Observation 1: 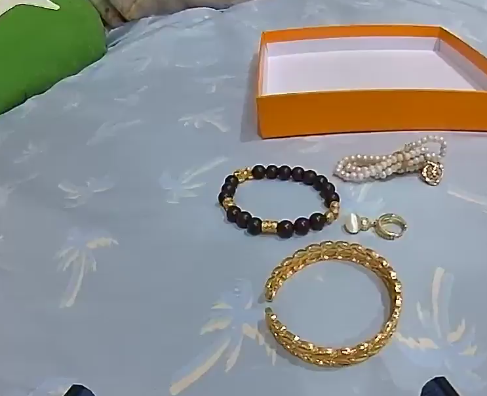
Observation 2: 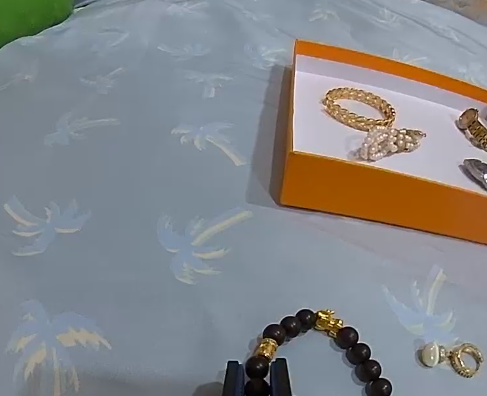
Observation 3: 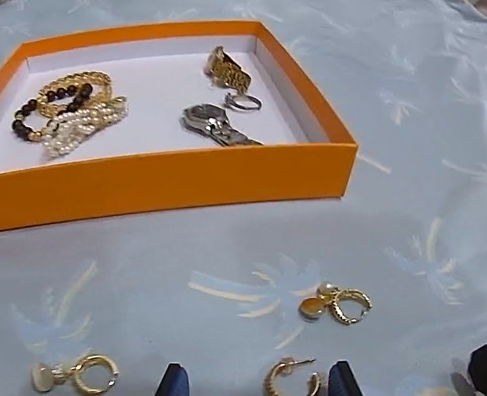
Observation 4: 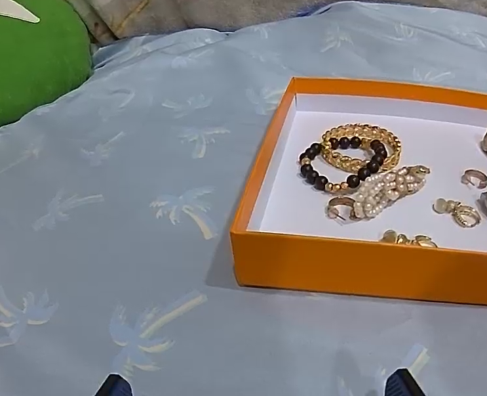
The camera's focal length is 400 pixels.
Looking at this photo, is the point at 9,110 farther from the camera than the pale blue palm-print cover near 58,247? Yes
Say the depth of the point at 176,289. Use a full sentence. The depth of the point at 176,289 is 18.7cm.
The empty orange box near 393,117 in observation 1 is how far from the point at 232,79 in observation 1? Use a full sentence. distance from the point at 232,79 in observation 1 to the empty orange box near 393,117 in observation 1 is roughly 19.3cm
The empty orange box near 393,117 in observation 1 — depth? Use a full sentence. The distance from the camera to the empty orange box near 393,117 in observation 1 is 26.2cm.
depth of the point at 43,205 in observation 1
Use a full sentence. The camera is separated from the point at 43,205 in observation 1 by 26.2cm.
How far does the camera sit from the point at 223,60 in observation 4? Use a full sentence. The estimated depth of the point at 223,60 in observation 4 from the camera is 42.9cm.
